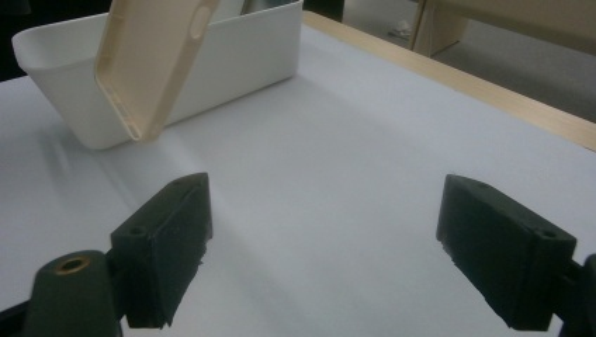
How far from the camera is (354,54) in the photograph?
17.14 inches

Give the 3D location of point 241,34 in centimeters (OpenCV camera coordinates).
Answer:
(-5.6, -13.9, 31.0)

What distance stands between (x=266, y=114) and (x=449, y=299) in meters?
0.242

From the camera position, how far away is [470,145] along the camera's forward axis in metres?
0.297

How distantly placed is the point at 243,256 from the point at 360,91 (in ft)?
0.801

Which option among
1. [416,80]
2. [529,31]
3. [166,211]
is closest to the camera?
[166,211]

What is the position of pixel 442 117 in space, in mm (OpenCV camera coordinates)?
(158, -57, 329)

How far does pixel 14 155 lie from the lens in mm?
291

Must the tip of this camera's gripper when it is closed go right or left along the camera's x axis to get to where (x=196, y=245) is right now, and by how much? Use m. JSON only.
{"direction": "left", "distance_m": 0.037}

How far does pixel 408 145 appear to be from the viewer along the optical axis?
0.981 feet

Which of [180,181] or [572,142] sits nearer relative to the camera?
[180,181]

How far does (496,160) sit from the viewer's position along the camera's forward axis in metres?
0.280

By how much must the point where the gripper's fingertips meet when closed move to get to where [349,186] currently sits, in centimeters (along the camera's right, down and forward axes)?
(3.7, 0.6, 15.2)

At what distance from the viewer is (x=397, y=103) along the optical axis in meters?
0.350

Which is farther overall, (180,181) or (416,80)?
(416,80)

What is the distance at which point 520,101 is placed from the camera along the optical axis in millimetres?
373

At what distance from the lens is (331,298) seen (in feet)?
0.648

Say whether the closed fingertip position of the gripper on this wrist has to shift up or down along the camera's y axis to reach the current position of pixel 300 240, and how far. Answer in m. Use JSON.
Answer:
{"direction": "down", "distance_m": 0.045}

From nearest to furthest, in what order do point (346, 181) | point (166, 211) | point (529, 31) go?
1. point (166, 211)
2. point (346, 181)
3. point (529, 31)

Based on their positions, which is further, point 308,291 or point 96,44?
point 96,44

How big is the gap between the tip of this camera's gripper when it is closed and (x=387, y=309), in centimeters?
12.3

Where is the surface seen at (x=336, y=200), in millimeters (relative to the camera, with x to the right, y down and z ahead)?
(33, 25, 254)

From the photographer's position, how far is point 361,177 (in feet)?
0.888

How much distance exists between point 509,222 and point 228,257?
0.184 metres

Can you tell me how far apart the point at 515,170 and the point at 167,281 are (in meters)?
0.303

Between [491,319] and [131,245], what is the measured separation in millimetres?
211
